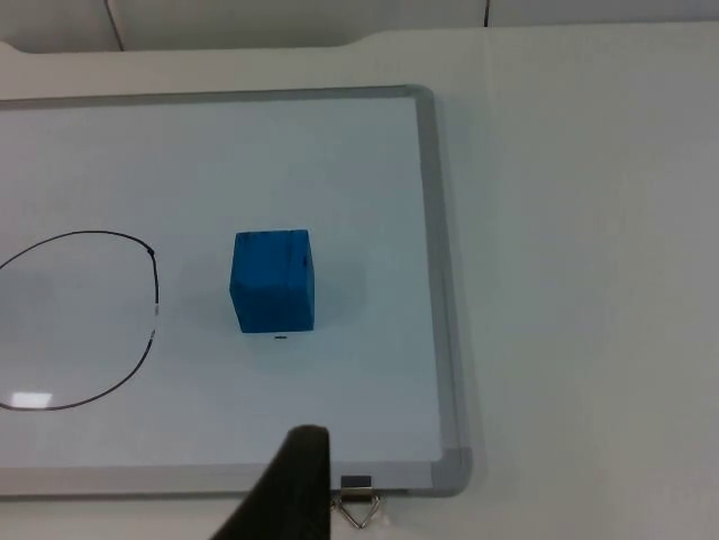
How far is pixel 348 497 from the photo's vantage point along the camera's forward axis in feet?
1.285

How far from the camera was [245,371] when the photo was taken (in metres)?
0.445

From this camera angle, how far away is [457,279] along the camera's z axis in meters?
0.491

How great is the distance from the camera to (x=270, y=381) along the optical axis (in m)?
0.439

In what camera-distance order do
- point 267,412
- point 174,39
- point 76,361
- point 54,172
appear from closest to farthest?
point 267,412 < point 76,361 < point 54,172 < point 174,39

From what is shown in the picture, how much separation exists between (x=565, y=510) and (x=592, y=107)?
1.221ft

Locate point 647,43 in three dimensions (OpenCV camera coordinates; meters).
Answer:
(0.277, -0.236, 0.662)

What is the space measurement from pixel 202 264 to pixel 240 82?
9.39 inches

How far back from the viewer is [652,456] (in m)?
0.398

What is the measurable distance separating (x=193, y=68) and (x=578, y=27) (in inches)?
15.08

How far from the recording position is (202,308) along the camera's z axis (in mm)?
481

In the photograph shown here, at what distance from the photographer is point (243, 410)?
427 millimetres

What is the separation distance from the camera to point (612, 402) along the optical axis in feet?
1.384

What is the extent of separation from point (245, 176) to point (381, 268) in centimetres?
15.4

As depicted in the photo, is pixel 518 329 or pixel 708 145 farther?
pixel 708 145

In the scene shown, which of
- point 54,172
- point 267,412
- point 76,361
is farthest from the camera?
point 54,172

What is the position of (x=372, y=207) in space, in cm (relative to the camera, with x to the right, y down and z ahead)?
(1.1, -6.4, 53.6)

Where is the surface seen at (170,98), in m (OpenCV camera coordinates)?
(-0.175, -0.178, 0.642)

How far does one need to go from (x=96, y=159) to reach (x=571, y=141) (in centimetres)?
40.4

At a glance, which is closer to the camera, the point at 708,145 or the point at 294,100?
the point at 708,145

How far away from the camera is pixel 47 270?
1.681 ft

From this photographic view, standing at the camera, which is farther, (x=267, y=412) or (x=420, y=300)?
(x=420, y=300)

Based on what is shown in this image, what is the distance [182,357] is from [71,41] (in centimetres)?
47.7
